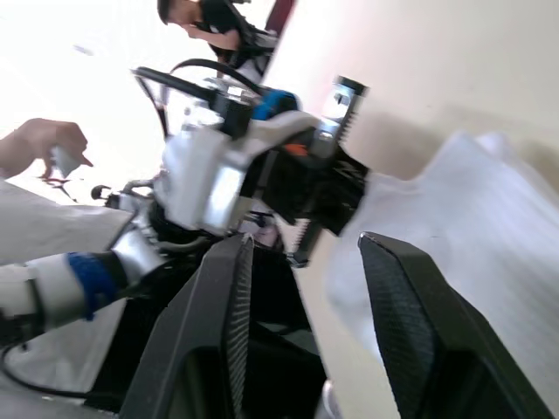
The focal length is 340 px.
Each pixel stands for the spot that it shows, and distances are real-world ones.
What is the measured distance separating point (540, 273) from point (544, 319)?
0.01m

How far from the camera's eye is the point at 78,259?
314 millimetres

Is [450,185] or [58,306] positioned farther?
[58,306]

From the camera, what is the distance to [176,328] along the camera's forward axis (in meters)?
0.06

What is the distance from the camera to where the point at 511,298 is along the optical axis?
0.13m

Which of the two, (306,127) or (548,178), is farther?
(306,127)

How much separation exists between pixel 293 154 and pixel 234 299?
0.12m

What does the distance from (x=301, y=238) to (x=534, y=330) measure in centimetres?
12.2

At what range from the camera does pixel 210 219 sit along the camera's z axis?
0.528 feet

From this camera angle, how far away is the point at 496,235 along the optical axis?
13.8 centimetres

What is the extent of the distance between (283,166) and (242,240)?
0.09 metres

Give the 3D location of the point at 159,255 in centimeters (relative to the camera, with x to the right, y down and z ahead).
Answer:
(-11.2, 4.5, 32.1)

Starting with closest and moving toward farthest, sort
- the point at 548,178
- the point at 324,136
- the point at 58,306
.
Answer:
the point at 548,178 → the point at 324,136 → the point at 58,306

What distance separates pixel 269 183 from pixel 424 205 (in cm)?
8.2

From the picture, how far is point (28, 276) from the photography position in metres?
0.28

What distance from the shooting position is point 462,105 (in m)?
0.18

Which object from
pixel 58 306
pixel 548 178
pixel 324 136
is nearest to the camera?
pixel 548 178

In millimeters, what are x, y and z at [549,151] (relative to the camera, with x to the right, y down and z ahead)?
(105, -22, 130)

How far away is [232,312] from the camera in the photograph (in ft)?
0.20

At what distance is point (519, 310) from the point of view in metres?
0.12

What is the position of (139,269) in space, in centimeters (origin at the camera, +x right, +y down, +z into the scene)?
(-13.2, 5.9, 32.3)

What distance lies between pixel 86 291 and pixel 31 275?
4.4 cm

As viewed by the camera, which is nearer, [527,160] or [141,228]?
[527,160]
